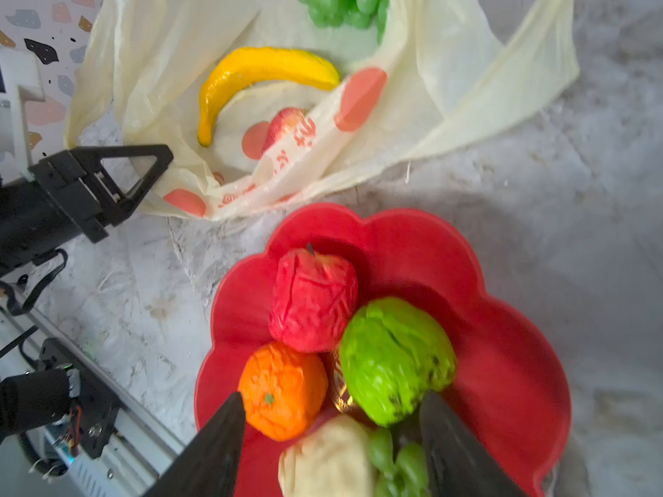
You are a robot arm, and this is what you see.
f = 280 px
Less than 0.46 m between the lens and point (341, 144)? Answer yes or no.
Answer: yes
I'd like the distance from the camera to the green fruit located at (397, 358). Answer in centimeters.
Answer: 15.3 cm
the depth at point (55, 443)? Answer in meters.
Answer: 0.372 m
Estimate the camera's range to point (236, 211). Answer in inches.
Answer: 10.4 in
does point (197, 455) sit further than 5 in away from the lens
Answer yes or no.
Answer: no
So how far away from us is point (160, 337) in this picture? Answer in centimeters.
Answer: 33.5 cm
